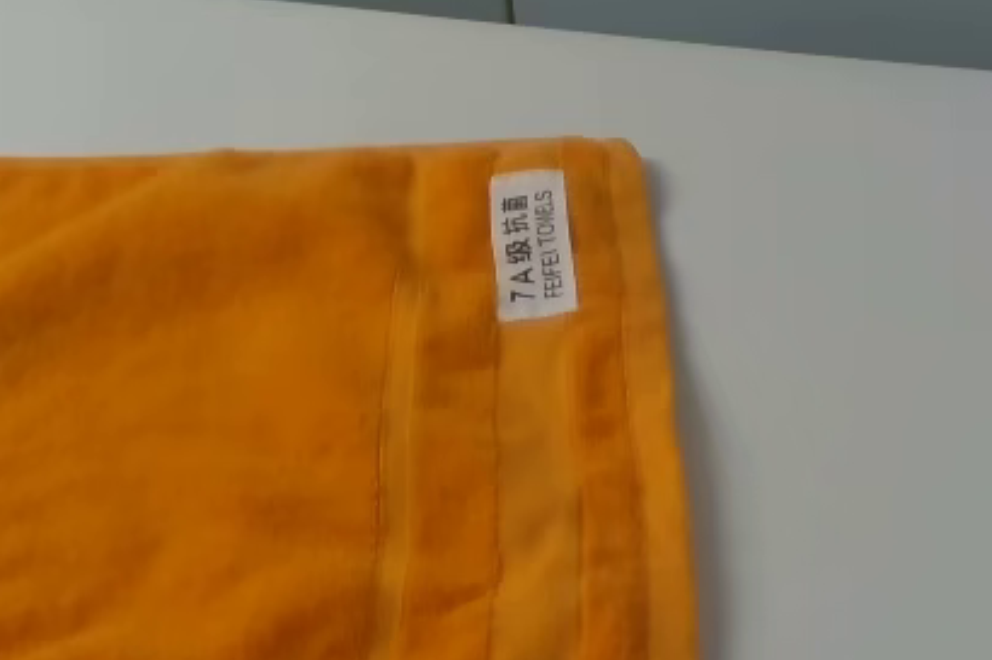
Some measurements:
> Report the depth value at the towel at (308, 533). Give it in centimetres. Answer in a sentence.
Along the camera's viewing axis, the towel at (308, 533) is 44.0 centimetres out.
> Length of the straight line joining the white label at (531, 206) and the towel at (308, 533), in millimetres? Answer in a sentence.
A straight line from the white label at (531, 206) to the towel at (308, 533) would be 156 millimetres long.
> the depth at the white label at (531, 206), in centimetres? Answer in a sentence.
Measured from the camera, the white label at (531, 206) is 53.3 centimetres away.
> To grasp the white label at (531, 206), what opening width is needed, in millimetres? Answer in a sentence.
The true width of the white label at (531, 206) is 26 millimetres.
